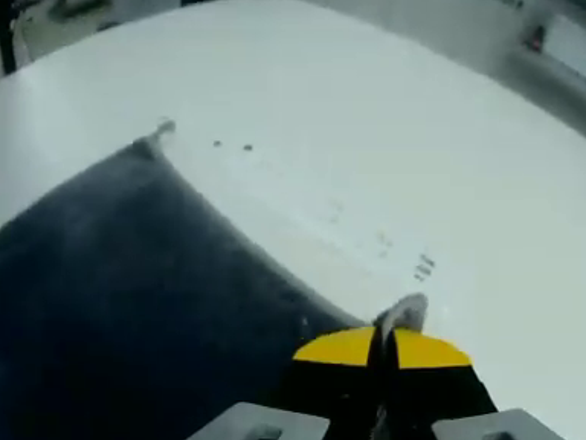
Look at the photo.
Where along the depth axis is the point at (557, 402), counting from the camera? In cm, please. 16.8
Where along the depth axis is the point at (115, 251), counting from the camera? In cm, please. 21.7
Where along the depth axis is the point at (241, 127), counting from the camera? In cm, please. 34.9
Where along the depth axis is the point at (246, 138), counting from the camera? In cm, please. 33.7
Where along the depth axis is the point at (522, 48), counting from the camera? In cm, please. 130.7
